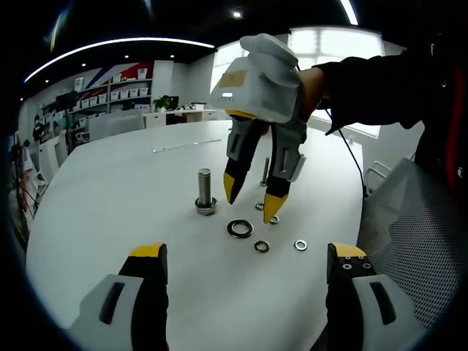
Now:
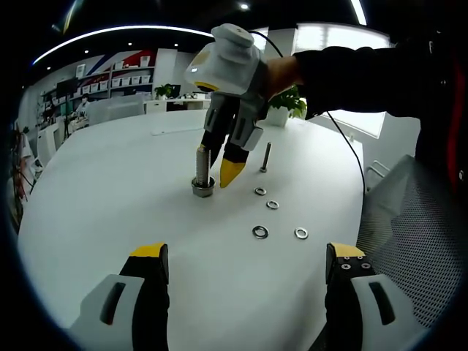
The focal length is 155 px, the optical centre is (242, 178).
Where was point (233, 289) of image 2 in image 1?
[237, 301]
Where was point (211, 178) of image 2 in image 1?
[213, 198]
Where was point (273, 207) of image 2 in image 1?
[273, 221]
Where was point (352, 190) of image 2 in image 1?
[351, 197]
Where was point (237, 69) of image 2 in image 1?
moved
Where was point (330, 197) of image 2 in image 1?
[329, 206]
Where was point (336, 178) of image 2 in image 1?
[336, 185]
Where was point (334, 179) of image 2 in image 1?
[333, 187]
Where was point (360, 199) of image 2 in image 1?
[359, 205]
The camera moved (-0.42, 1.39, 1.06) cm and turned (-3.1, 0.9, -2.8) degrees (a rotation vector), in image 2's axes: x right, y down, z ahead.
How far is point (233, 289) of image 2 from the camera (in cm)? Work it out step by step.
Match in image 1: (237, 301)
Lens distortion: too large to triangulate
Depth by eye ≈ 11.2 cm
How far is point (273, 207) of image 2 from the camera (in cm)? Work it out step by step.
Match in image 1: (273, 221)
Lens distortion: small
Corrected for the turn = (273, 221) rotated by (3.1, -0.9, 2.8) degrees = (268, 213)
Parallax in y = 213 − 207 = 6 px, too small to triangulate
Depth by eye ≈ 22.2 cm
